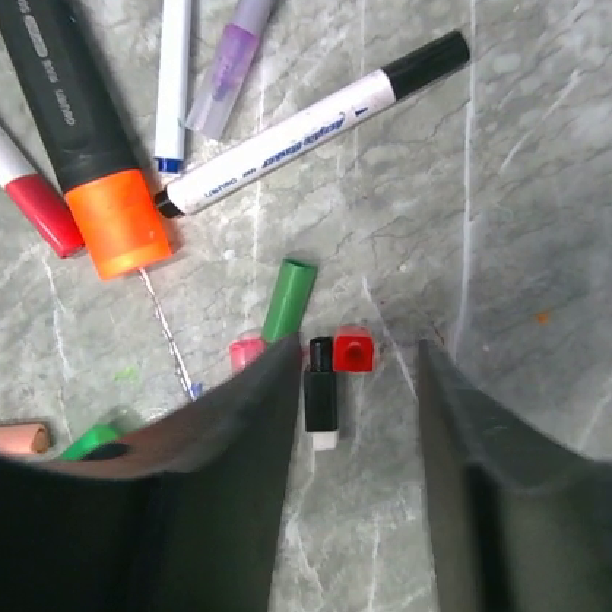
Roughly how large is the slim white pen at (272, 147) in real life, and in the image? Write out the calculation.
Physical size ≈ 12.2 cm
Opposite edges: (159, 210), (465, 42)
Apparent size = √((465 - 159)² + (210 - 42)²) = 349 px
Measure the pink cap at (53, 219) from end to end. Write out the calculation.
Physical size ≈ 3.2 cm
Opposite edges: (19, 177), (79, 251)
Apparent size = √((79 - 19)² + (251 - 177)²) = 95 px
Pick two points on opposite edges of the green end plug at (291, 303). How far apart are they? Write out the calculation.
Physical size ≈ 1.3 cm
Opposite edges: (272, 297), (305, 308)
Apparent size = √((305 - 272)² + (308 - 297)²) = 35 px
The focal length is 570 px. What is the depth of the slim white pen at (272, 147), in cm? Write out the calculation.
Depth = focal length · physical size / apparent size = 570 · 12.2 / 349 = 19.9 cm
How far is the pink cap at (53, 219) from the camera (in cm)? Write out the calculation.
Depth = focal length · physical size / apparent size = 570 · 3.2 / 95 = 19.2 cm
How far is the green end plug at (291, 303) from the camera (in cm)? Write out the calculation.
Depth = focal length · physical size / apparent size = 570 · 1.3 / 35 = 21.2 cm
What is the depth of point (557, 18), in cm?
20.5
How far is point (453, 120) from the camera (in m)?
0.21
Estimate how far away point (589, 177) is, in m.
0.21
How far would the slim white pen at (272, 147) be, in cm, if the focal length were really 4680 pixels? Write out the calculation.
Depth = focal length · physical size / apparent size = 4680 · 12.2 / 349 = 163.6 cm
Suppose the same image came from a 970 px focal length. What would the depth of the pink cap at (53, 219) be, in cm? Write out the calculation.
Depth = focal length · physical size / apparent size = 970 · 3.2 / 95 = 32.7 cm
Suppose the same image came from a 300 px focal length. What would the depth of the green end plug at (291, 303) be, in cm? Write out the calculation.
Depth = focal length · physical size / apparent size = 300 · 1.3 / 35 = 11.1 cm
